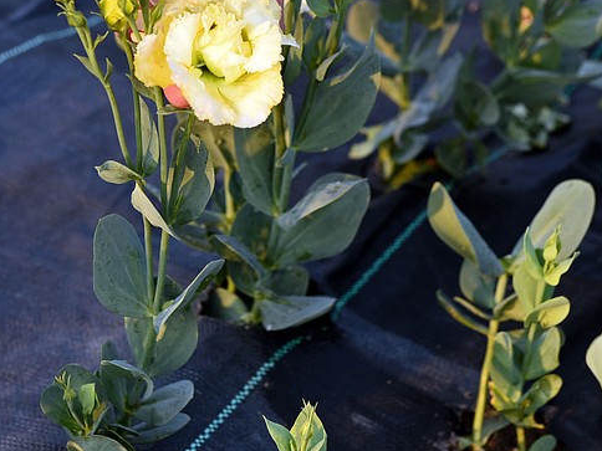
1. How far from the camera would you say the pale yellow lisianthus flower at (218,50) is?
Roughly 0.966 m.
